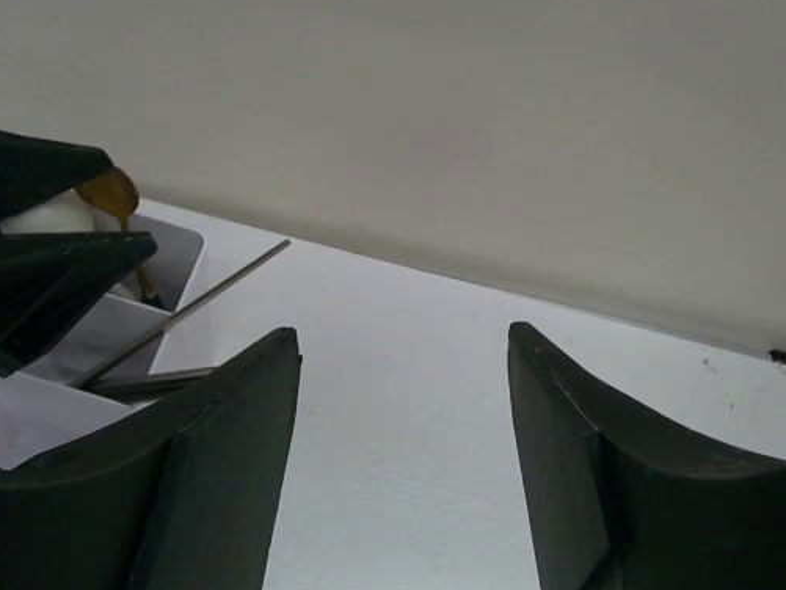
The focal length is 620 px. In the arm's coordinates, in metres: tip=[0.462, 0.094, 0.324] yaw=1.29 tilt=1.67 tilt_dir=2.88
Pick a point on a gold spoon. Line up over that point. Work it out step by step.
Gold spoon: at (110, 192)
Going straight down, the gripper lands: below the image
Gap right in the image ≈ -0.148 m
Gap up in the image ≈ 0.181 m
Image right, in the arm's axes = (cos(yaw), sin(yaw)) = (cos(1.29), sin(1.29)) = (0.277, 0.961)
Image up, in the arm's axes = (-sin(yaw), cos(yaw)) = (-0.961, 0.277)
Move = gap right * image right + gap up * image up = -0.148 * (0.277, 0.961) + 0.181 * (-0.961, 0.277) = (-0.215, -0.092) m
Goal = tip + move = (0.462, 0.094) + (-0.215, -0.092) = (0.247, 0.002) m
Distance to move = sqrt((-0.215)^2 + (-0.092)^2) = 0.234 m
Lined up to begin with (within 0.02 m)? 0.234 >= 0.02, so no
